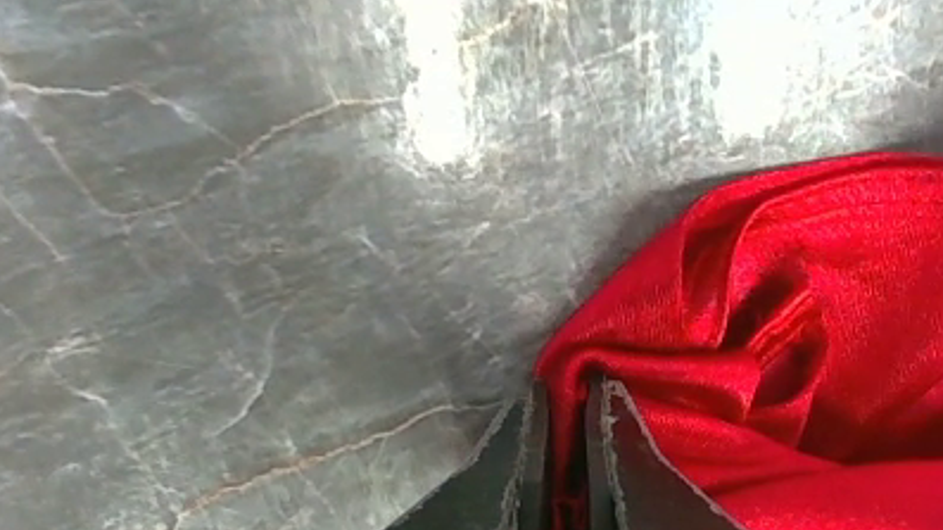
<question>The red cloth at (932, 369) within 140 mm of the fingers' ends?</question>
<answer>Yep.</answer>
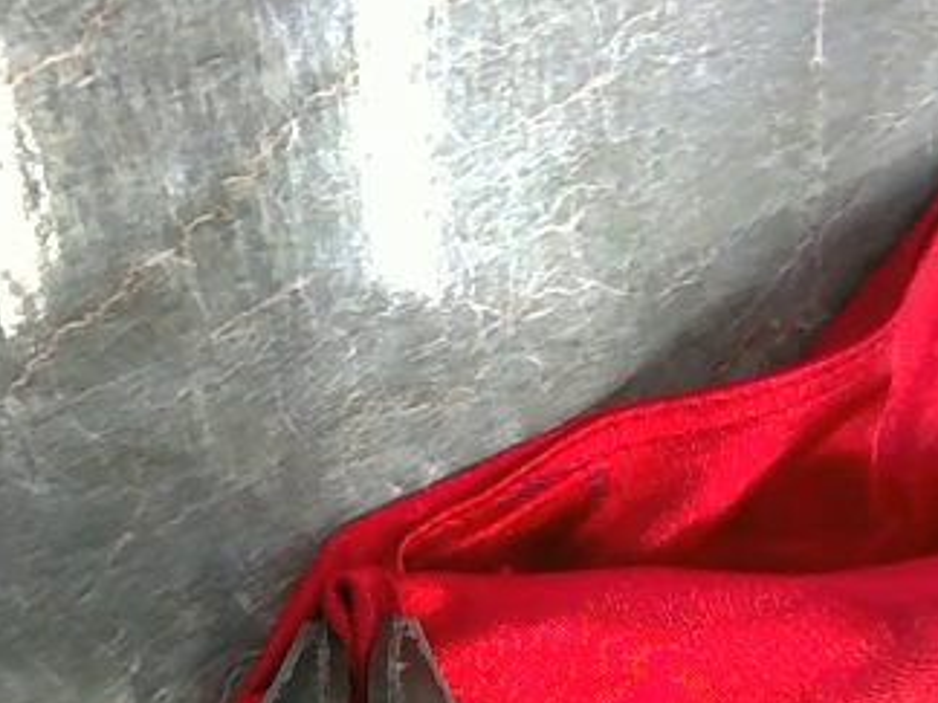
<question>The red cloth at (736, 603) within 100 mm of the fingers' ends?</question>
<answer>Yep.</answer>
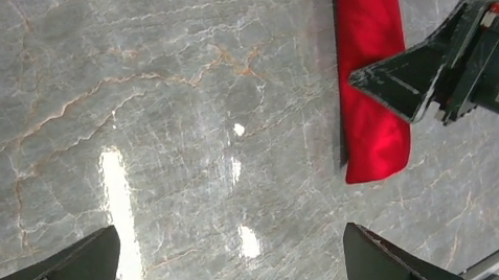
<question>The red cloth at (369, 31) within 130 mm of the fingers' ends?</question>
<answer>Nope.</answer>
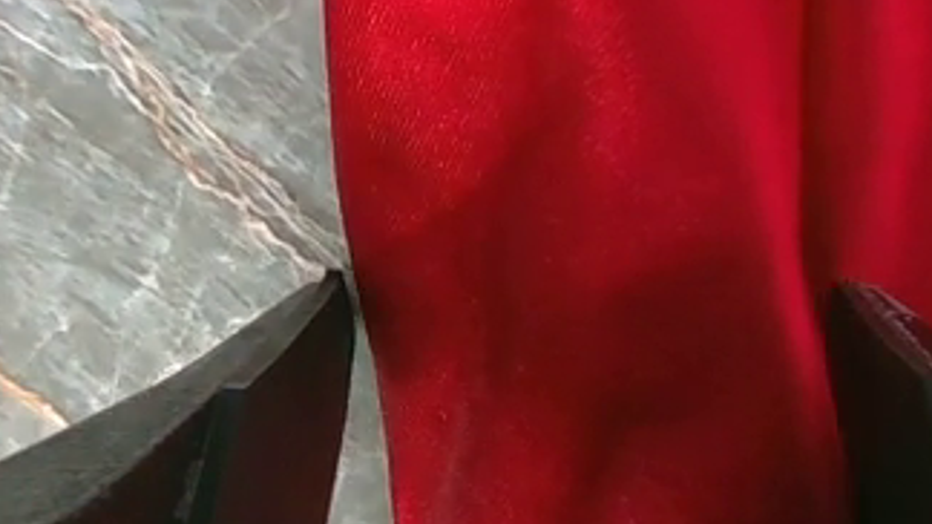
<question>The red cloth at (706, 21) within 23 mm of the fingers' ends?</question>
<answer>Nope.</answer>
